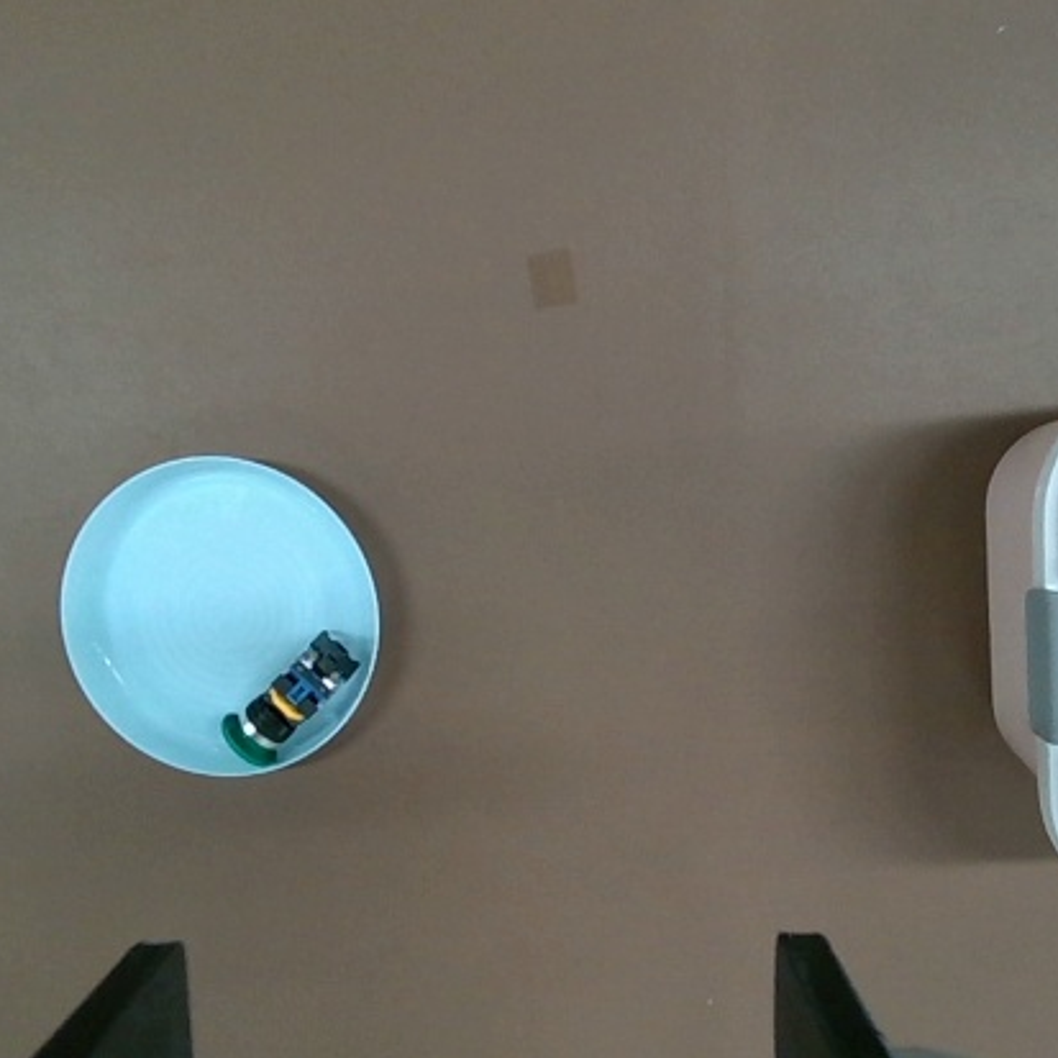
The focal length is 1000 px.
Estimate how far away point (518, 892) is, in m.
0.59
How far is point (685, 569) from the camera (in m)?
0.56
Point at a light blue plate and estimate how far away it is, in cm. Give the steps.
Position in the image: (211, 567)
Edges: (220, 457), (220, 774)
Apparent size = 774 - 457 = 317 px
Physical size: about 18.3 cm
Distance from the camera = focal length * physical size / apparent size = 1000 * 18.3 / 317 = 57.7 cm
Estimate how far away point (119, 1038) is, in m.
0.12
